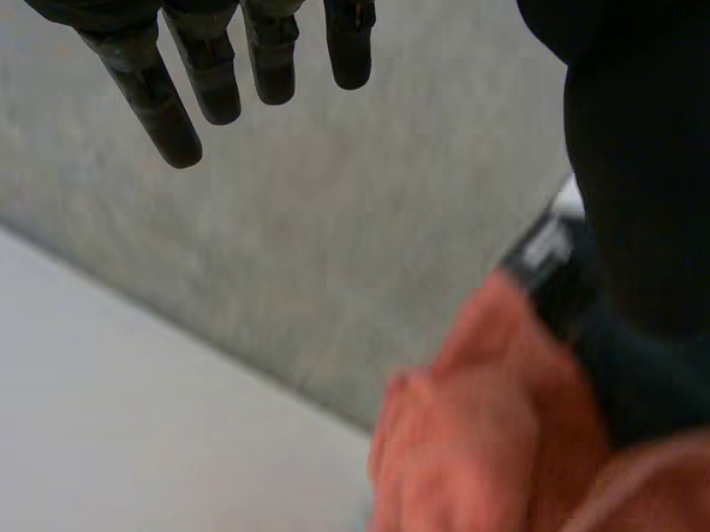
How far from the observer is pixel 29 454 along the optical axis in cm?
42.1

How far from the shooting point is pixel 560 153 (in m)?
0.584

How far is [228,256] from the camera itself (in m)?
0.562

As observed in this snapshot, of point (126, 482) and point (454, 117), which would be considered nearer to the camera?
point (126, 482)

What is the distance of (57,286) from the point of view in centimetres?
51.5

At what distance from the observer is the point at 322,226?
0.568m

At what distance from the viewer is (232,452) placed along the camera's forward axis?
0.499 meters

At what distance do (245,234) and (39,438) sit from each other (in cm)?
28.3

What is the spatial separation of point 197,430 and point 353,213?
0.297 meters

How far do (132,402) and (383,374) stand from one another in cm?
29.6

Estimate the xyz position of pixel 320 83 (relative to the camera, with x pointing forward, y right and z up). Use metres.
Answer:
(0.535, -0.039, 0.206)

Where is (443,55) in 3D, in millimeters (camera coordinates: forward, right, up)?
(545, 103, 244)

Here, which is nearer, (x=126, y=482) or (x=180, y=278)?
(x=126, y=482)

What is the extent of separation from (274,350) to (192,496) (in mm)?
189

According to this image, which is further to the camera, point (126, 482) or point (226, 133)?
point (226, 133)

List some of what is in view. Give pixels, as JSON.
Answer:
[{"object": "orange cloth", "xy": [484, 437]}]

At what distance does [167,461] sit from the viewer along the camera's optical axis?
464mm

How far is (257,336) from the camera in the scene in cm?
58.6
